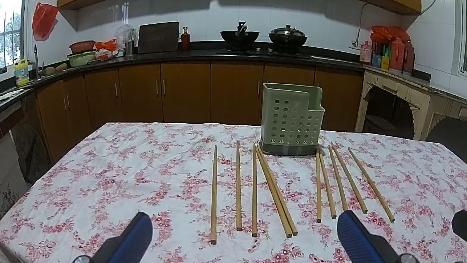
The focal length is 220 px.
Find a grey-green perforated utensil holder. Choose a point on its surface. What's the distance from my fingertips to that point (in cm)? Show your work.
Where the fingertips would meet: at (245, 210), depth ≈ 13.1 cm
Grey-green perforated utensil holder: at (292, 115), depth ≈ 44.1 cm
Ahead = object depth - fingertip depth = 44.1 - 13.1 = 31.0 cm
Right of the fingertips ≈ 9.4 cm
Down from the fingertips ≈ -10.9 cm
Straight-line distance = √(ahead² + right² + down²) = √(31.0² + 9.4² + (-10.9)²) = 34.2 cm
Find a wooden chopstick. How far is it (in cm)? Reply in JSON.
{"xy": [373, 184], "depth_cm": 38.3}
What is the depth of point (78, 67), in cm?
148.4
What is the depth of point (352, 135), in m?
0.615
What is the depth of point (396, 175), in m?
0.420
